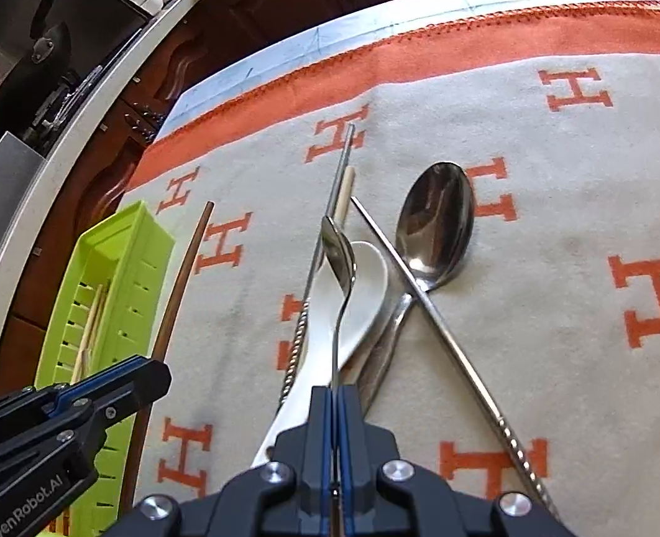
(1) How far off is the point at (632,100) from whoever took this picture? Answer in a sentence.
Solution: The depth is 16.7 cm.
(2) Where along the depth axis is the point at (604,112), counting from the camera? Tell me briefly.
Solution: Close to 17.4 cm.
(3) Estimate how far from the lens the point at (175,331) is. Answer in a sentence.
Solution: Its depth is about 25.1 cm.
(4) What's the range from the camera to the point at (623,258)? Answer in a sentence.
Solution: The camera is 13.7 cm from the point at (623,258).
(5) In the actual world, the point at (204,460) is how far from the point at (623,258)? Tell me briefly.
Solution: Roughly 24.3 cm.
